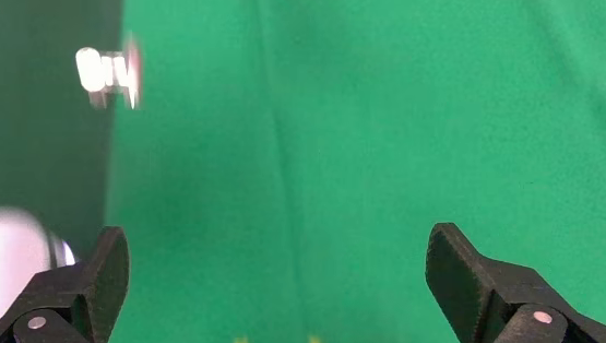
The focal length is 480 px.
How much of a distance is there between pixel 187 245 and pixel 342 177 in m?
0.157

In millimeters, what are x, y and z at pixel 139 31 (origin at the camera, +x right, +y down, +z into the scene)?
(-185, -158, 531)

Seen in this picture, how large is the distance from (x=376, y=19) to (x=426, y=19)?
5.4cm

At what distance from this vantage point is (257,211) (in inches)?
17.21

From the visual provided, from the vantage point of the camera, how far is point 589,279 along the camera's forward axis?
422 millimetres

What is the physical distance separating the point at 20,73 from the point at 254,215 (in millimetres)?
323

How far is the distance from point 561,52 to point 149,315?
1.609ft

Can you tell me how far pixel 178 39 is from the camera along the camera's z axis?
52.5 cm

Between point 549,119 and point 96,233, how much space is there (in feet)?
1.477

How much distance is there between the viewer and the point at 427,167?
0.466 m

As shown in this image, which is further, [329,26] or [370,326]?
[329,26]

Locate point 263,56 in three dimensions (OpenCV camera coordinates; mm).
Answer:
(-44, -122, 518)

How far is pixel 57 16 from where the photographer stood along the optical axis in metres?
0.549

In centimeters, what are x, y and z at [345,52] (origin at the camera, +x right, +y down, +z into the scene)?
(4.3, -12.5, 52.5)

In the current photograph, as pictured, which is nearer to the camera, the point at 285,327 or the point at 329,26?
the point at 285,327

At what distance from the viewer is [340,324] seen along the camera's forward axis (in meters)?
0.393

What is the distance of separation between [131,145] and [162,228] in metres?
0.099

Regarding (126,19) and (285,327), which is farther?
(126,19)

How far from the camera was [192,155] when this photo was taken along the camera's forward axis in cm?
46.2

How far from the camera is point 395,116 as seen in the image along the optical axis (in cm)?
49.1

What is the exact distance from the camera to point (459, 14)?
0.558 meters
